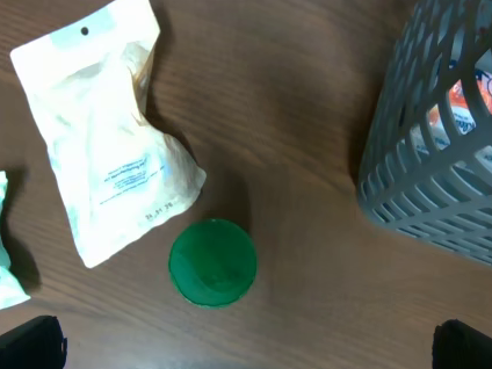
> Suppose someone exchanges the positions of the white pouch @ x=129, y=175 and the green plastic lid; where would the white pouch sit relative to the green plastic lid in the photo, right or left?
right
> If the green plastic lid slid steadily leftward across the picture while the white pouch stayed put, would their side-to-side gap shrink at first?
yes
